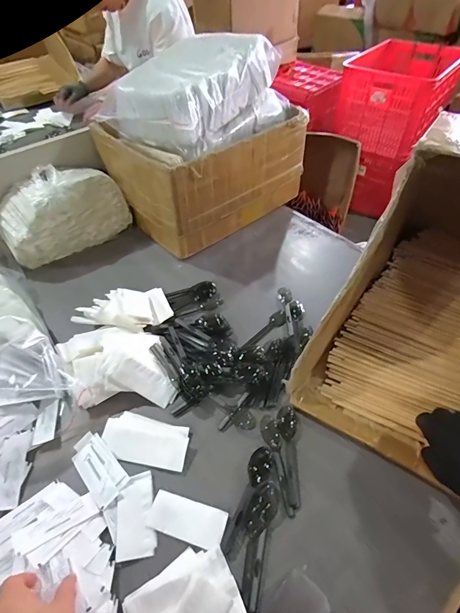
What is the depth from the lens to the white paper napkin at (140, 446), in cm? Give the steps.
Opposite edges: (102, 432), (187, 450)
Real span across the line of sight ≈ 12.5 cm
Span in pixels = √((187 − 102)² + (450 − 432)²) = 87 px
Focal length ≈ 340 px
Distance from the camera = focal length × real span / span in pixels = 340 × 12.5 / 87 = 48.9 cm
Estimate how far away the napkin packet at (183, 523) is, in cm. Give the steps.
Opposite edges: (150, 508), (223, 533)
Real span across the line of sight ≈ 9.9 cm
Span in pixels = √((223 − 150)² + (533 − 508)²) = 77 px
Distance from the camera = focal length × real span / span in pixels = 340 × 9.9 / 77 = 43.7 cm
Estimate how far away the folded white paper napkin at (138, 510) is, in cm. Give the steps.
Opposite edges: (136, 475), (136, 559)
Real span across the line of sight ≈ 10.9 cm
Span in pixels = 559 − 475 = 84 px
Distance from the camera = focal length × real span / span in pixels = 340 × 10.9 / 84 = 44.1 cm
